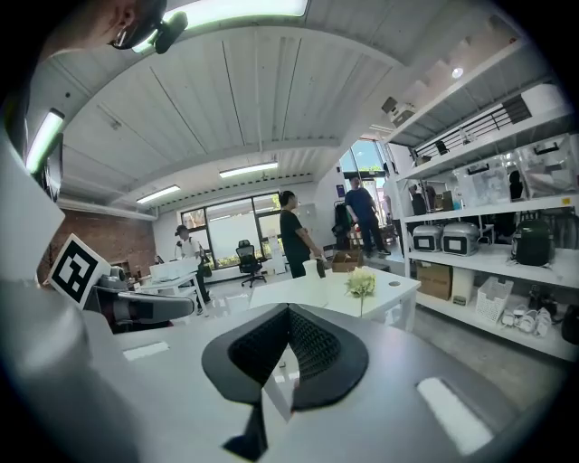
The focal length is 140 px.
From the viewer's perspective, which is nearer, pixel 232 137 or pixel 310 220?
pixel 232 137

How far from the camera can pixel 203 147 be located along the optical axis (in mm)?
1873

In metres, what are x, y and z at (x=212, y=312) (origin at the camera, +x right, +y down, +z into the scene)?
(-1.384, 1.359, 2.035)

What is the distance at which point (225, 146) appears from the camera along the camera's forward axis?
205.1cm

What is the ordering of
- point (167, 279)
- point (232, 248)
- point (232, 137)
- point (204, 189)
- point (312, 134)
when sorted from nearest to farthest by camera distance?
point (167, 279)
point (232, 137)
point (312, 134)
point (204, 189)
point (232, 248)

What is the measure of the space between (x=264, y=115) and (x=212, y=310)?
3.300 meters

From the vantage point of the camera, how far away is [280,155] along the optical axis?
2827 millimetres

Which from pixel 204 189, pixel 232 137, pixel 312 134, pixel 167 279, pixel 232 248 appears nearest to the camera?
pixel 167 279

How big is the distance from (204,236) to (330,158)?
431.9cm

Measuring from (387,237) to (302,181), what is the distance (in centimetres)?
301.8

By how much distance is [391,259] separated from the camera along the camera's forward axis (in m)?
2.048

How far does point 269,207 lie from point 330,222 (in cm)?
201.6

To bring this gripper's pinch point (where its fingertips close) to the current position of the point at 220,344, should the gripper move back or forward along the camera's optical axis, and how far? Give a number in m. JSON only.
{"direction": "back", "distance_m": 0.051}

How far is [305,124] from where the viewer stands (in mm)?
1932

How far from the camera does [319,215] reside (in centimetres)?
416.9

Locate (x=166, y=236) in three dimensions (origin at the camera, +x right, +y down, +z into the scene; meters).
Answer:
(-4.031, 0.034, 3.527)

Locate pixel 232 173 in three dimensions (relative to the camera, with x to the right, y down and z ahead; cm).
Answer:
(-111.7, -120.6, 240.2)

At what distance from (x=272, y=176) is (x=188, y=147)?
2.408m

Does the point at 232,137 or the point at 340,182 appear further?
the point at 340,182

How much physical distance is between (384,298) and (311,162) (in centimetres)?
368.8

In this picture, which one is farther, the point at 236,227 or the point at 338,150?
the point at 236,227

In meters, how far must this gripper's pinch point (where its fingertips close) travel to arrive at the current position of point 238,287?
3.582

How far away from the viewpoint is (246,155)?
88.70 inches

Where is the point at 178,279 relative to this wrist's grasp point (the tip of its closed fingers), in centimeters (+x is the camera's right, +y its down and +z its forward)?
(-156.3, 57.1, 145.0)

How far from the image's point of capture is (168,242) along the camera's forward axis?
11.605 feet

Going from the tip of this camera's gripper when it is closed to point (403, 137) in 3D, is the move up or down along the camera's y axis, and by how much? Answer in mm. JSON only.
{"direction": "up", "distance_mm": 1064}

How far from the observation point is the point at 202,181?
299.3 centimetres
